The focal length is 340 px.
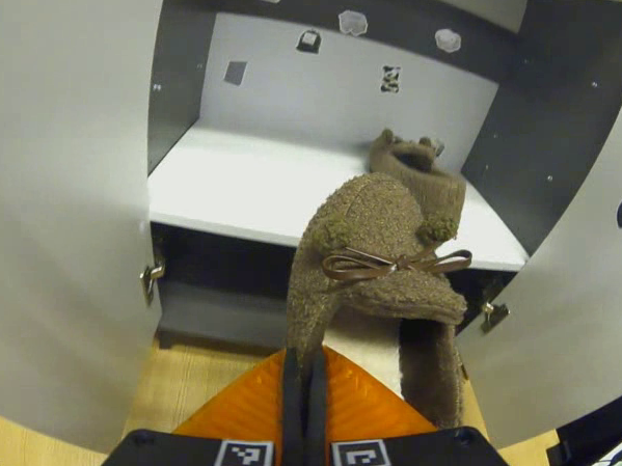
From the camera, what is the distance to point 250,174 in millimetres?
419

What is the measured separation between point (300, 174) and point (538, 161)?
0.358 m

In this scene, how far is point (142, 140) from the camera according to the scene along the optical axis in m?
0.265

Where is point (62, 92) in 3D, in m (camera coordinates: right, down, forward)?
(-0.135, -0.082, 0.127)

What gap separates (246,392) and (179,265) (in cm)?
41.7

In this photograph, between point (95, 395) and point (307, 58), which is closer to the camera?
point (95, 395)

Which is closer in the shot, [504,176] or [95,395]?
[95,395]

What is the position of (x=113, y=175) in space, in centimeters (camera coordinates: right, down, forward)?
(-15.5, -4.8, 22.4)

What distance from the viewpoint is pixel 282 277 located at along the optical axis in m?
0.514

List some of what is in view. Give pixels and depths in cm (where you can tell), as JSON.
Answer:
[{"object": "open shoe cabinet", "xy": [314, 186], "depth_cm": 43.3}, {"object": "brown fuzzy slipper", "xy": [378, 258]}]

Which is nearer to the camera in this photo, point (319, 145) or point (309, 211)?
point (309, 211)

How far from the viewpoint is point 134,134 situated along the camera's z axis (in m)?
0.242

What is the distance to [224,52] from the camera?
17.13 inches

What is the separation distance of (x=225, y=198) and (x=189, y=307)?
0.620 feet

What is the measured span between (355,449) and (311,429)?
0.76 inches

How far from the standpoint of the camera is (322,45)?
0.441m

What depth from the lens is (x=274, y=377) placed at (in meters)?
0.116

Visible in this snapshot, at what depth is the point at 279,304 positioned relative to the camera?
471 millimetres
